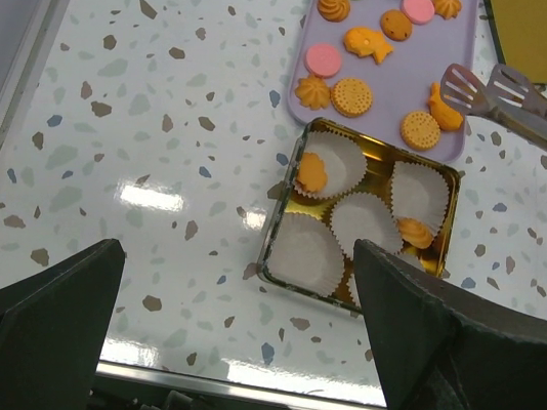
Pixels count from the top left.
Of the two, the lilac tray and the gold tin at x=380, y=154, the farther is the lilac tray.
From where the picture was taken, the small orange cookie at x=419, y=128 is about 0.47 m away.
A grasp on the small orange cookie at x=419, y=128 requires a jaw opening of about 0.05 m.
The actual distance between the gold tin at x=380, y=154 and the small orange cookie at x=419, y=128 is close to 0.08 m.
